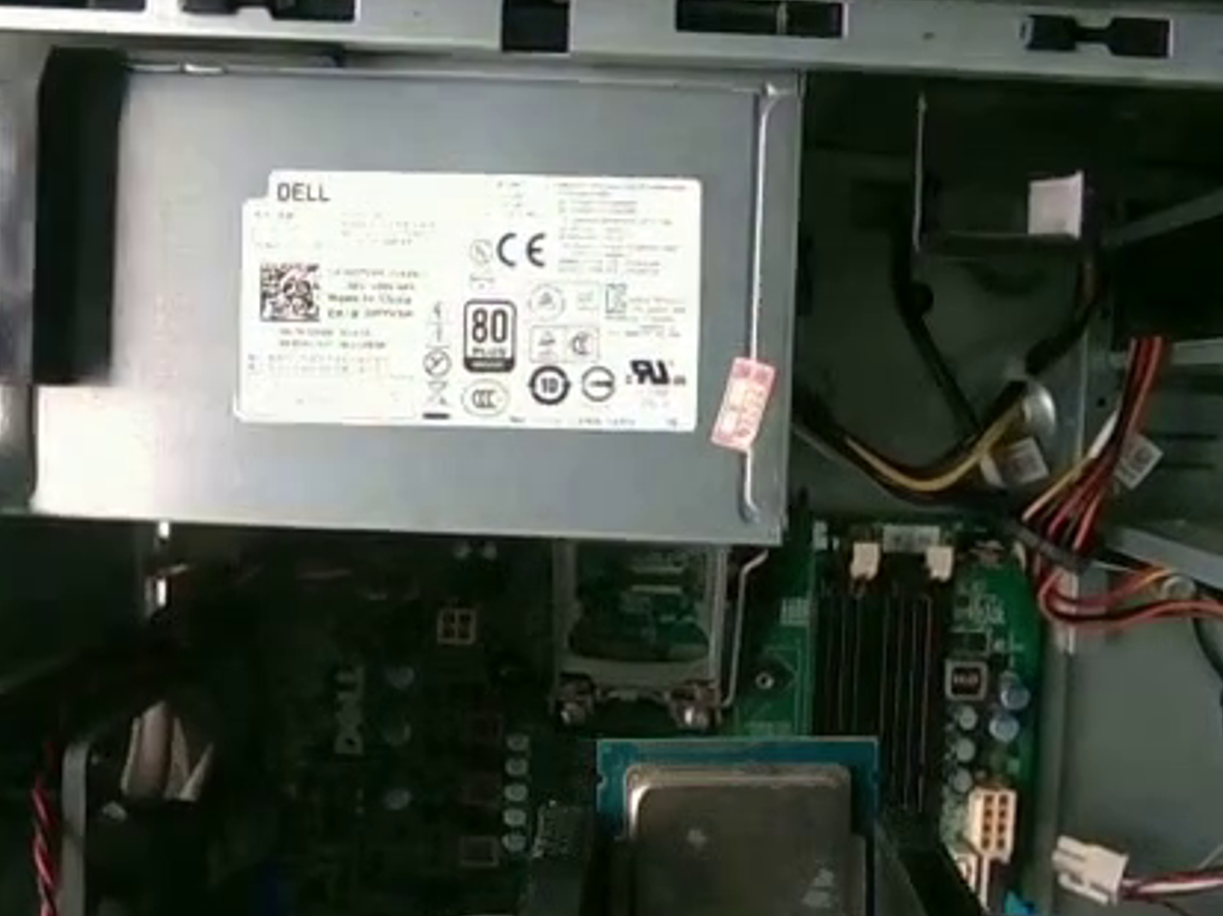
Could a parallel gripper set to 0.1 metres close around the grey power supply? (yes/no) Yes.
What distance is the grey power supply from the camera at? 0.198 metres.
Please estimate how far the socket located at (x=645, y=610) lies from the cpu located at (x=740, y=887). 0.190 metres.
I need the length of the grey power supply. 0.115 metres.
